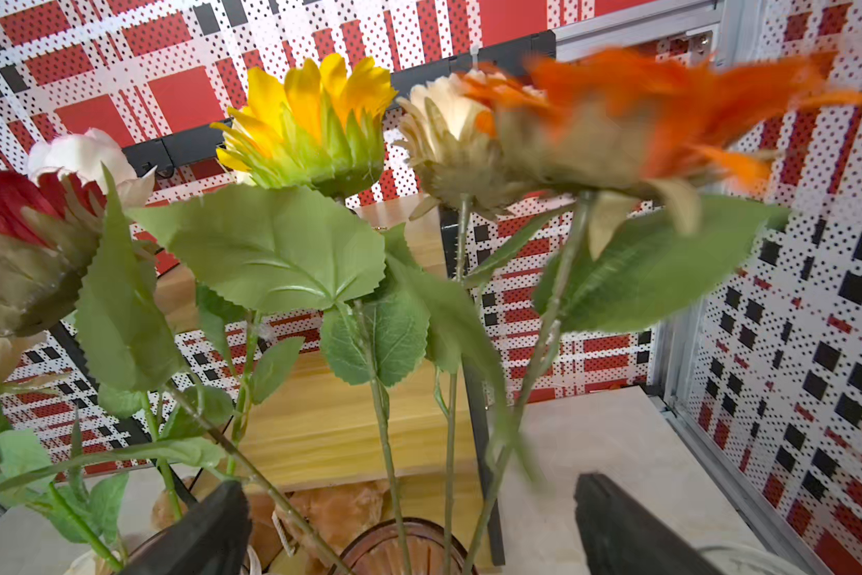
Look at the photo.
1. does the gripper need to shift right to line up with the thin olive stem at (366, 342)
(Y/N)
N.
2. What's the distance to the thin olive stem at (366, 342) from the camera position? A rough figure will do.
Approx. 19 cm.
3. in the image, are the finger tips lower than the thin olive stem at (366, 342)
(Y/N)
Y.
